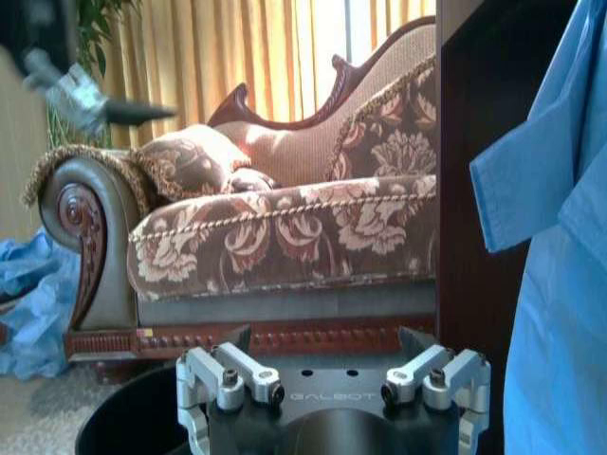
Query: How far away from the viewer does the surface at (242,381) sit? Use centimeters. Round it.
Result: 13 centimetres.
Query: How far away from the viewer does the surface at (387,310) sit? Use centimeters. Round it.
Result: 96 centimetres.
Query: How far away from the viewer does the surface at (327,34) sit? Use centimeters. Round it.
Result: 229 centimetres.
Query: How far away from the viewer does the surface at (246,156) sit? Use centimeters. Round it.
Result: 171 centimetres.
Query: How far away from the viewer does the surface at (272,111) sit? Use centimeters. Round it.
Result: 248 centimetres.
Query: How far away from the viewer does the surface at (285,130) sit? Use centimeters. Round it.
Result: 179 centimetres.
